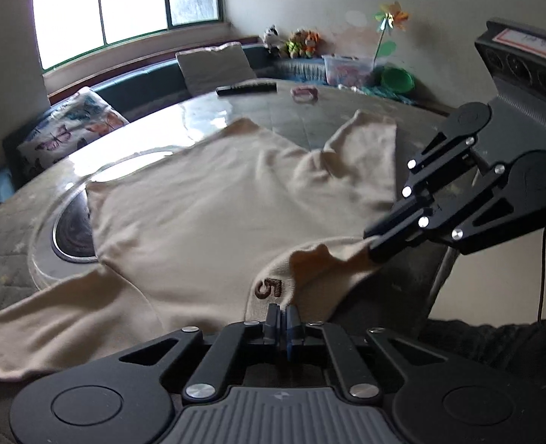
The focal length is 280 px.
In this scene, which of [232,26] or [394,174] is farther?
[232,26]

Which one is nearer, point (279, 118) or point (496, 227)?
point (496, 227)

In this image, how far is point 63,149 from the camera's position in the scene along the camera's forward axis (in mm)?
1160

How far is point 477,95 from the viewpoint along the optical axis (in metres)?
1.41

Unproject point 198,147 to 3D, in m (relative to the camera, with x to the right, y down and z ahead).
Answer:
(-0.116, -0.117, 0.417)

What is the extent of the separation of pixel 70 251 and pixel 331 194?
30.1cm

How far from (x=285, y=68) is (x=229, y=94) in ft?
6.21

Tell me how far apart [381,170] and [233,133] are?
0.779 feet

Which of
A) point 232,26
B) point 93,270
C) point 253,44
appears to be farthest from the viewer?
point 232,26

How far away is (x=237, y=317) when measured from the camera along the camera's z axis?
0.557 ft

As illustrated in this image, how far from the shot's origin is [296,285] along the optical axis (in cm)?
17.6

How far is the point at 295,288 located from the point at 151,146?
41.4 centimetres

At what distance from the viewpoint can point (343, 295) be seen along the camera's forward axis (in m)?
0.18

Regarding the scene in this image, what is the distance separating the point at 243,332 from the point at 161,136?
1.617ft

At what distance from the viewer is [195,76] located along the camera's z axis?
6.114 feet

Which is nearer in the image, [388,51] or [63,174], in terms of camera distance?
[63,174]

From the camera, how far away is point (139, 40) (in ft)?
6.72

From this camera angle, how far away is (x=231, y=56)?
1.96m

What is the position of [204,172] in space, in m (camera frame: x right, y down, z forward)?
(-0.088, -0.065, 0.353)

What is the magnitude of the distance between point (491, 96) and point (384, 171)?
6.150 ft

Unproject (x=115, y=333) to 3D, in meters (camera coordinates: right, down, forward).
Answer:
(-0.118, 0.080, 0.173)

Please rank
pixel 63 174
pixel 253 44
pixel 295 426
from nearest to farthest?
1. pixel 295 426
2. pixel 63 174
3. pixel 253 44

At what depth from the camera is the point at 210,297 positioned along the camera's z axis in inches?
7.49
